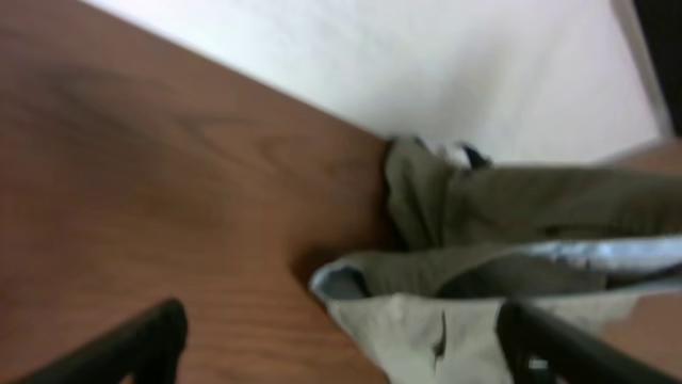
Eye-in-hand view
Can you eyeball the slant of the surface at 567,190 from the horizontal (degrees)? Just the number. 86
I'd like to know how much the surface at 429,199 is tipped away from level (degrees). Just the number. 40
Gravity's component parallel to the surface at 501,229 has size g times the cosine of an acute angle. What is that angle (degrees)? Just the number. 15
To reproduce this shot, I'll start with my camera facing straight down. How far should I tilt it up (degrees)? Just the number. 51
